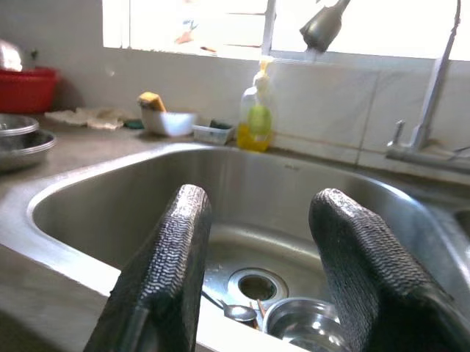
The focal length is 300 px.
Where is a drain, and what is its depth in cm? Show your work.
Location: (255, 286)
Endpoints: (239, 287), (275, 287)
Apparent size = 275 - 239 = 36 px
Physical size ≈ 6.7 cm
Distance = focal length * physical size / apparent size = 300 * 6.7 / 36 = 55.8 cm
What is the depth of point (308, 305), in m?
0.430
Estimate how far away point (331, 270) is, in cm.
8.6
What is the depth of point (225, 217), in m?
0.646
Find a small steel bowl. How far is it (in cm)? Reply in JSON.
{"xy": [305, 323], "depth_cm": 41.9}
